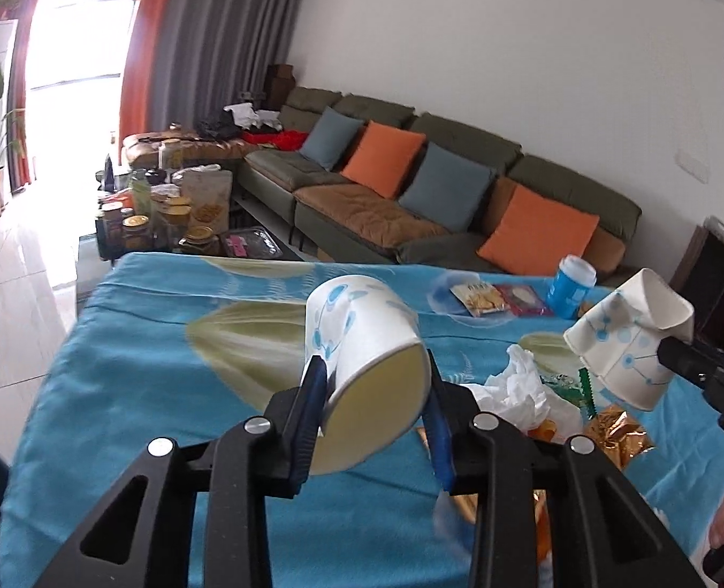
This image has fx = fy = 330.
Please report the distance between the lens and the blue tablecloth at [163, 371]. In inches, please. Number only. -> 7.5
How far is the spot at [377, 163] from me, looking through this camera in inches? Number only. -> 68.8
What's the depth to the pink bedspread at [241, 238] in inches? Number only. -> No pink bedspread visible.
